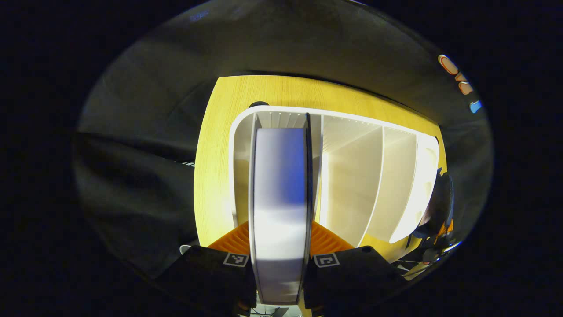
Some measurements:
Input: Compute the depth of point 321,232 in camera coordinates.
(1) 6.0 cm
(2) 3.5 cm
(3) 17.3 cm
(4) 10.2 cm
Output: 4
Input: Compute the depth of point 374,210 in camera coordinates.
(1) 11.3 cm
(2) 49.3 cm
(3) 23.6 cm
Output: 3
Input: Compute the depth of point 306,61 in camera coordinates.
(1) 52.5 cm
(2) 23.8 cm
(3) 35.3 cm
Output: 2
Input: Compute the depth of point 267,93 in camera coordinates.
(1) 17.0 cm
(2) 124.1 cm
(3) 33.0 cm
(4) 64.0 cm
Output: 3
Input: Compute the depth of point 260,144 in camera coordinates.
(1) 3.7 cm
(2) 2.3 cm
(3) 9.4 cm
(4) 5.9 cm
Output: 3
